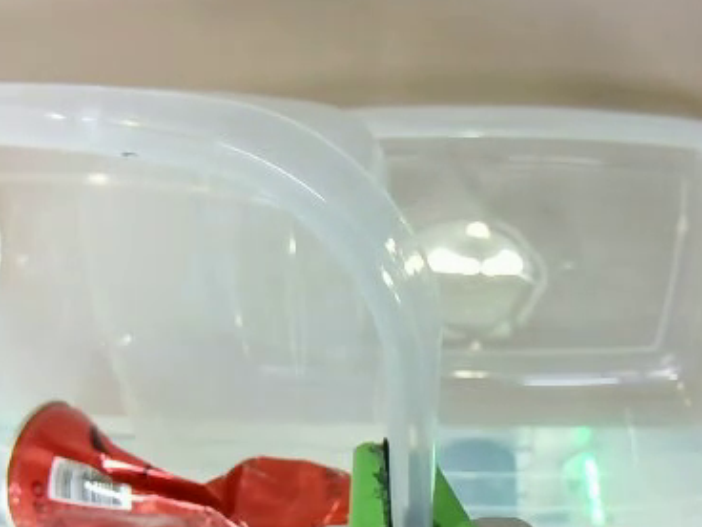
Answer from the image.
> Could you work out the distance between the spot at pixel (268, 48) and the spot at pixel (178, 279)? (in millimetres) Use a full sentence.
The spot at pixel (268, 48) and the spot at pixel (178, 279) sit about 142 mm from each other.
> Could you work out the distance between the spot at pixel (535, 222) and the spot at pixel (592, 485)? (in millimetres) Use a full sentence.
The spot at pixel (535, 222) and the spot at pixel (592, 485) sit about 190 mm from each other.
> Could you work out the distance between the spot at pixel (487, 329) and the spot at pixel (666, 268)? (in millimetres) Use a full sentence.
The spot at pixel (487, 329) and the spot at pixel (666, 268) sit about 109 mm from each other.
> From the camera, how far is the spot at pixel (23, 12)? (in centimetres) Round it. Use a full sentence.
The spot at pixel (23, 12) has a depth from the camera of 34 cm.
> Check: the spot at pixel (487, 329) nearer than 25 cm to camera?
no
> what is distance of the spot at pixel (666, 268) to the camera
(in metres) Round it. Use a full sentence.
Looking through the camera, the spot at pixel (666, 268) is about 0.36 m away.
